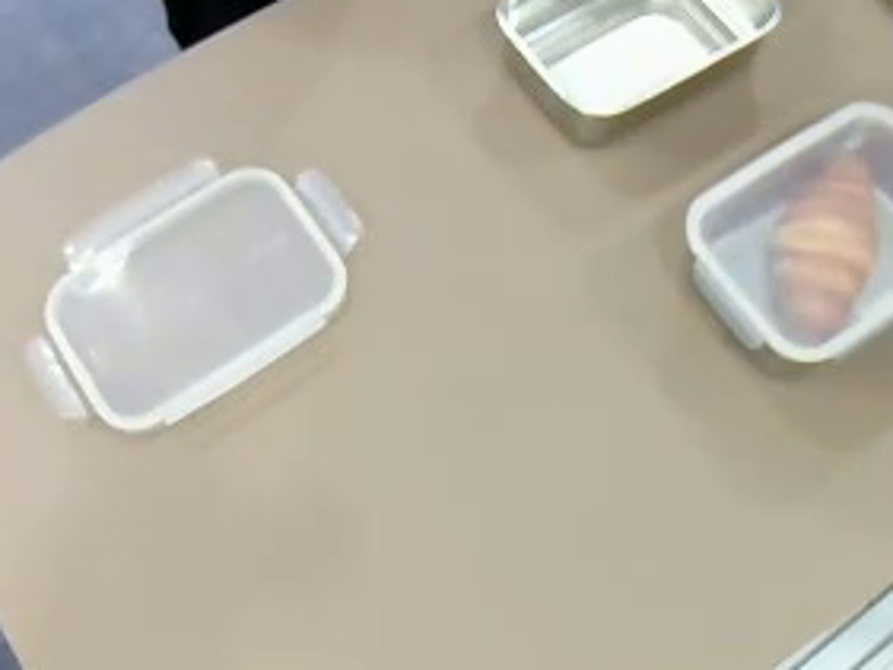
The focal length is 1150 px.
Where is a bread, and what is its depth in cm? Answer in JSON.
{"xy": [827, 239], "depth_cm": 73.8}
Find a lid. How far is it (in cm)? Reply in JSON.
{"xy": [214, 271], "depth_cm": 73.4}
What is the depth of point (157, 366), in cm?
71.3
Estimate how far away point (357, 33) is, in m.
0.802
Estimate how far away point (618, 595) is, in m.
0.702
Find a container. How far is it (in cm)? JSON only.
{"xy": [630, 23], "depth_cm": 82.9}
